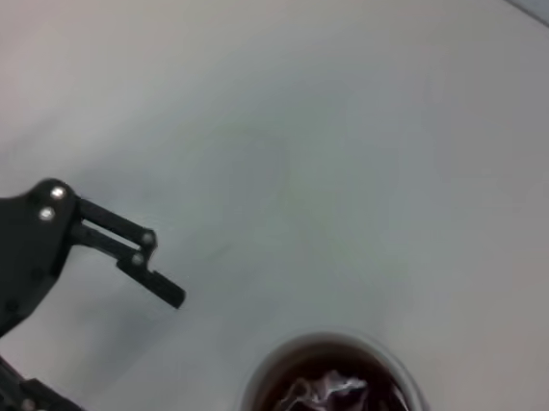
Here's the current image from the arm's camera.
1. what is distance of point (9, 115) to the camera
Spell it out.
Four hundred fifty millimetres.
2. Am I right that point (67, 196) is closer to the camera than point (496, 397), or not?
Yes.
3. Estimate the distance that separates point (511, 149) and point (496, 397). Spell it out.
One hundred fifty-one millimetres.
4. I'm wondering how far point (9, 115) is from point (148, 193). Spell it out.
One hundred forty-two millimetres.
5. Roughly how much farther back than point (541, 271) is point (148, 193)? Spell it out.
Sixty-seven millimetres.
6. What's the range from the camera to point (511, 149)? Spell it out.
Three hundred sixty-six millimetres.
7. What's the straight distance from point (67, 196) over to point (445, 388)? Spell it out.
Two hundred sixteen millimetres.
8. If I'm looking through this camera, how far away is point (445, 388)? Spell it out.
Three hundred twelve millimetres.
